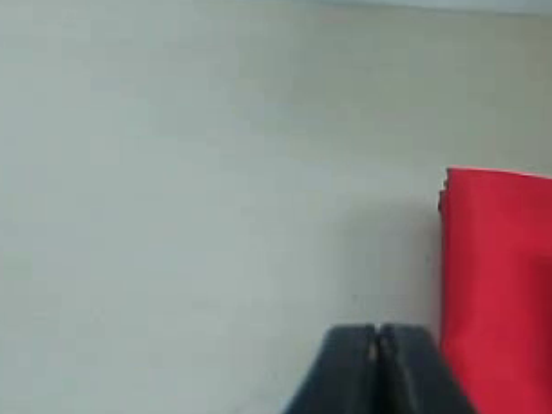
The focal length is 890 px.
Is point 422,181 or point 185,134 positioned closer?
point 422,181

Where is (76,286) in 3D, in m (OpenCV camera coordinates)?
(-0.090, 0.036, 0.424)

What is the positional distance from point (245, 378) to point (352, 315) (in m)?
0.058

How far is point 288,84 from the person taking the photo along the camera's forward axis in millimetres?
575

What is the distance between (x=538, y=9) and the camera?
2.144 ft

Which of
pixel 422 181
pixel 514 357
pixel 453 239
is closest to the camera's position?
pixel 514 357

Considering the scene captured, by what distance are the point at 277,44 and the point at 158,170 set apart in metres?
0.169

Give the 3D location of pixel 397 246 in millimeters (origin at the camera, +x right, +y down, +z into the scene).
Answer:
(60, 20, 440)

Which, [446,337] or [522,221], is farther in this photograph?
[522,221]

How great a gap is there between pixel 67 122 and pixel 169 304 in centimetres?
17.7

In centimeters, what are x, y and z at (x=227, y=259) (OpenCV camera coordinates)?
(-2.3, 2.5, 43.6)

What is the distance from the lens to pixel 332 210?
18.34 inches

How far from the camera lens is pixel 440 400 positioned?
94 millimetres

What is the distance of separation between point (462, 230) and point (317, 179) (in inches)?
4.20

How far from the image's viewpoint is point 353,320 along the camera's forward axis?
399 millimetres

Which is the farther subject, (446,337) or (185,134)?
(185,134)

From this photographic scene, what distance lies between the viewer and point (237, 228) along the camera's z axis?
0.455 meters

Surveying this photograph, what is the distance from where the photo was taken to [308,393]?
0.097 meters

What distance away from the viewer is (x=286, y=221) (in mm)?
458

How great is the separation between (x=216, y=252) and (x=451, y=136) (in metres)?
0.168

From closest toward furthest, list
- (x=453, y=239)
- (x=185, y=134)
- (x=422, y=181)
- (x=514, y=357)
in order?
(x=514, y=357) < (x=453, y=239) < (x=422, y=181) < (x=185, y=134)

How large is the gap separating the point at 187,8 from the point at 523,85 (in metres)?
0.260

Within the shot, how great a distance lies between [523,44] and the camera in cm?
61.9
